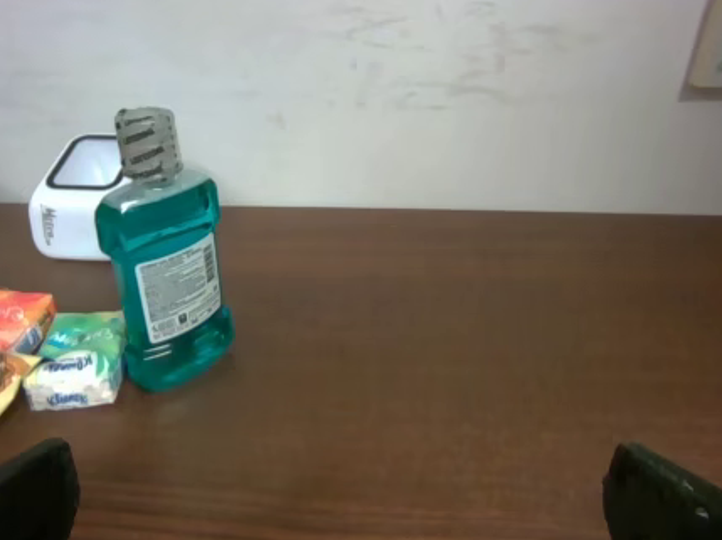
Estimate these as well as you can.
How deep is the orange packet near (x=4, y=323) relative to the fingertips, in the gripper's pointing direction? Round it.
It's 25 centimetres.
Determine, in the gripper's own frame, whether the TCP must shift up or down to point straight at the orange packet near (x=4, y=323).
You'd move down.
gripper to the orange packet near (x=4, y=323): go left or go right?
Should be left.
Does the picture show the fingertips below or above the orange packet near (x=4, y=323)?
In the picture, the fingertips are below the orange packet near (x=4, y=323).
